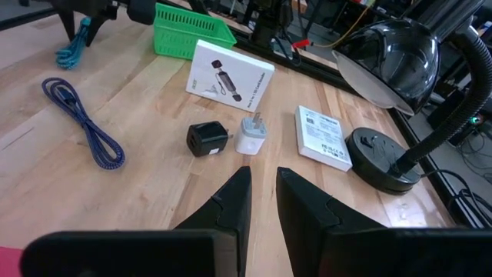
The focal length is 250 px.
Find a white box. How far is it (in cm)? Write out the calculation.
Location: (229, 78)
Endpoints: (191, 65), (265, 90)
Apparent span = sqrt((265 - 191)**2 + (90 - 65)**2) = 78 px
Real span ~ 11.5 cm
Depth = focal length * real span / apparent span = 250 * 11.5 / 78 = 36.9 cm
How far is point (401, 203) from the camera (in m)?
0.374
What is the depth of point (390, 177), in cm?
37.0
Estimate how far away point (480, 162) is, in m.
2.716
